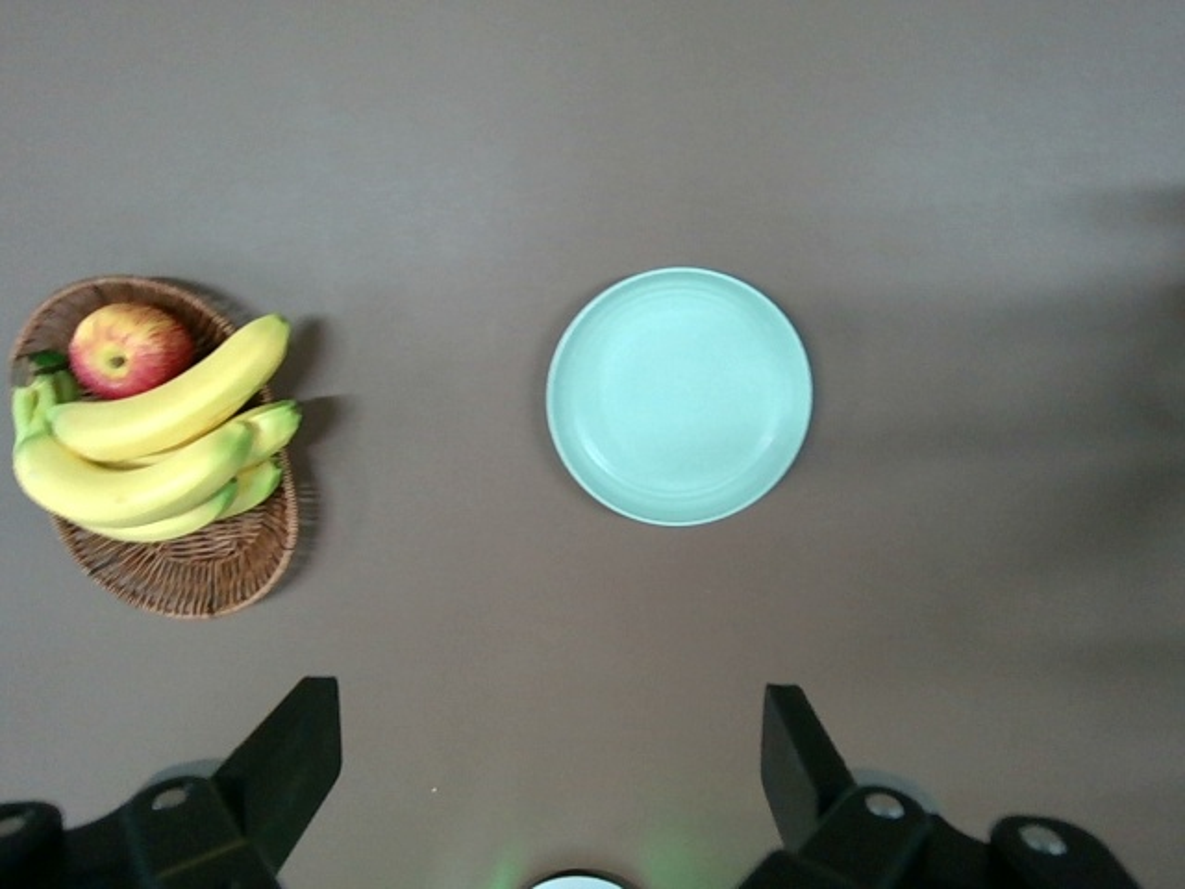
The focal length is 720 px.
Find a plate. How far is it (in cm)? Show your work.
Position in the image: (680, 371)
Opposite edges: (547, 397), (811, 397)
Size in pixels = 811 - 547 = 264 px
Actual size ≈ 20.2 cm
Distance = focal length · actual size / size in pixels = 720 · 20.2 / 264 = 55.1 cm
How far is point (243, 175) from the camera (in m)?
0.533
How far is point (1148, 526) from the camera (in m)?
0.583
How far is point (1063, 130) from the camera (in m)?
0.510
